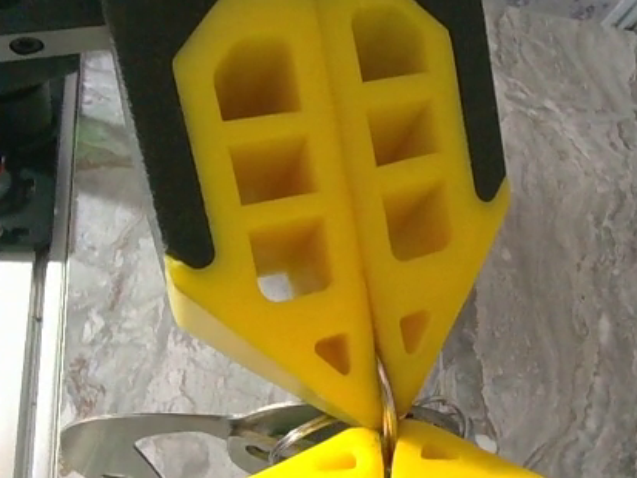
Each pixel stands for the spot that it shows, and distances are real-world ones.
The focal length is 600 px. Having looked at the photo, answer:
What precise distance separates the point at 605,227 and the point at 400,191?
0.589m

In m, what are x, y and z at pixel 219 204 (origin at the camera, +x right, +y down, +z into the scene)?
(-0.012, -0.004, 0.077)

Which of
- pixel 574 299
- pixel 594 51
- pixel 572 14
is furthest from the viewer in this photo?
pixel 572 14

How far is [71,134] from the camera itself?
477 mm

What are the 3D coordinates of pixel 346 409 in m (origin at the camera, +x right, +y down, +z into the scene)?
(0.004, 0.024, 0.085)

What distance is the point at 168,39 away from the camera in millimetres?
74

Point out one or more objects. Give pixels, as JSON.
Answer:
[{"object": "keyring", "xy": [295, 434]}, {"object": "key", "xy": [134, 447]}]

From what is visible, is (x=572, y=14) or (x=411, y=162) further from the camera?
(x=572, y=14)

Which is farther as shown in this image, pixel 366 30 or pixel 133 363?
pixel 133 363

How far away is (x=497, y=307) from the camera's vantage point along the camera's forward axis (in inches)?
20.18

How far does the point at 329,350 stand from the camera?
3.38 inches

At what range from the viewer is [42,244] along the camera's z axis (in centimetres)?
42.7

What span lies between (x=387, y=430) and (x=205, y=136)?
0.156 feet

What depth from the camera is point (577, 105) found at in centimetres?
68.7

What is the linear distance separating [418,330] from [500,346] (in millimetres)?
436

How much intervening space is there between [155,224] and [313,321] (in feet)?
0.079

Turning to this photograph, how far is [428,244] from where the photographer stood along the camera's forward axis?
9.2cm

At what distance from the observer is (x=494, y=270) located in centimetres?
53.0
